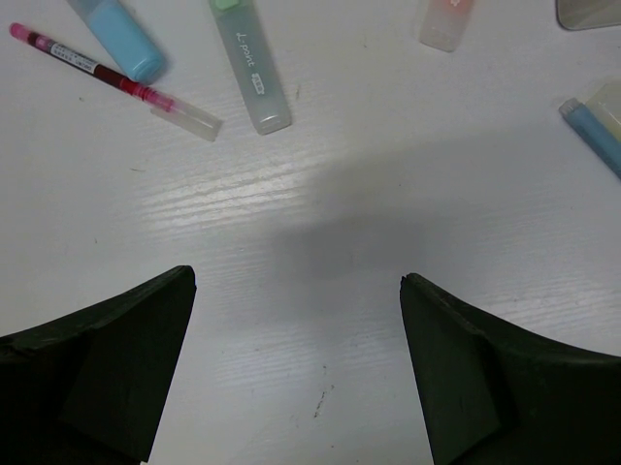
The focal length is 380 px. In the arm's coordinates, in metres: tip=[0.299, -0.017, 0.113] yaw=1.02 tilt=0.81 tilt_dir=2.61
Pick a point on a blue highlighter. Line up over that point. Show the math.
Blue highlighter: at (134, 52)
Spot straight below the gripper: (305, 250)
Error right in the picture ≈ -0.101 m
Error up in the picture ≈ 0.119 m
Picture right, in the arm's axes = (cos(yaw), sin(yaw)) = (cos(1.02), sin(1.02)) = (0.523, 0.852)
Picture up, in the arm's axes = (-sin(yaw), cos(yaw)) = (-0.852, 0.523)
Move = error right * picture right + error up * picture up = -0.101 * (0.523, 0.852) + 0.119 * (-0.852, 0.523) = (-0.154, -0.024) m
Target = tip + move = (0.299, -0.017) + (-0.154, -0.024) = (0.145, -0.041) m
Distance to move = sqrt((-0.154)^2 + (-0.024)^2) = 0.156 m
Lined up before moving (within 0.02 m)? 0.156 >= 0.02, so no
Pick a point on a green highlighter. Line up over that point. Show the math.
Green highlighter: at (238, 21)
Spot straight below the gripper: (305, 250)
Error right in the picture ≈ -0.041 m
Error up in the picture ≈ 0.141 m
Picture right, in the arm's axes = (cos(yaw), sin(yaw)) = (cos(1.02), sin(1.02)) = (0.523, 0.852)
Picture up, in the arm's axes = (-sin(yaw), cos(yaw)) = (-0.852, 0.523)
Move = error right * picture right + error up * picture up = -0.041 * (0.523, 0.852) + 0.141 * (-0.852, 0.523) = (-0.142, 0.039) m
Target = tip + move = (0.299, -0.017) + (-0.142, 0.039) = (0.157, 0.022) m
Distance to move = sqrt((-0.142)^2 + 0.039^2) = 0.147 m
Lined up before moving (within 0.02 m)? 0.147 >= 0.02, so no
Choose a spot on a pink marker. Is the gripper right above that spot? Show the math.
Pink marker: at (447, 16)
Spot straight below the gripper: (305, 250)
Error right in the picture ≈ 0.086 m
Error up in the picture ≈ 0.146 m
Picture right, in the arm's axes = (cos(yaw), sin(yaw)) = (cos(1.02), sin(1.02)) = (0.523, 0.852)
Picture up, in the arm's axes = (-sin(yaw), cos(yaw)) = (-0.852, 0.523)
Move = error right * picture right + error up * picture up = 0.086 * (0.523, 0.852) + 0.146 * (-0.852, 0.523) = (-0.079, 0.150) m
Target = tip + move = (0.299, -0.017) + (-0.079, 0.150) = (0.220, 0.133) m
Distance to move = sqrt((-0.079)^2 + 0.150^2) = 0.170 m
Lined up (within 0.02 m)? 0.170 >= 0.02, so no
